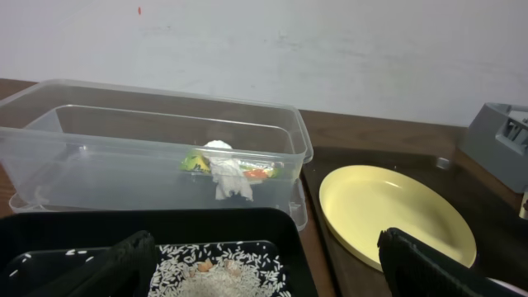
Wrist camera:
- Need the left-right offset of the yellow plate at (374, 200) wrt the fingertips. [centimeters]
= 15.0 right
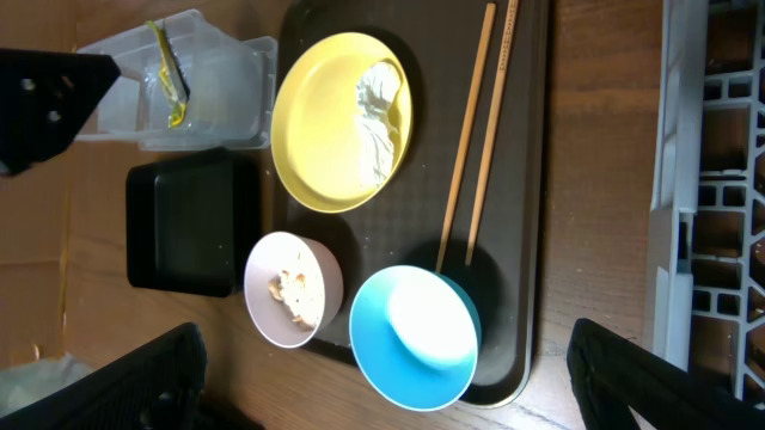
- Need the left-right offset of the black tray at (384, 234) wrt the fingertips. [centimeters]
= 0.3 right
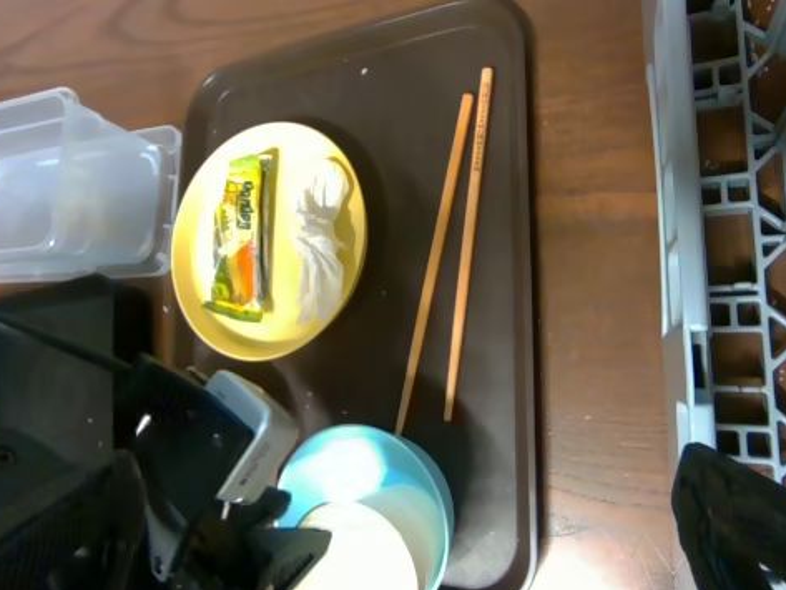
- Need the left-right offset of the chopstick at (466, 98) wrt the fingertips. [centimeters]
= 4.5 right
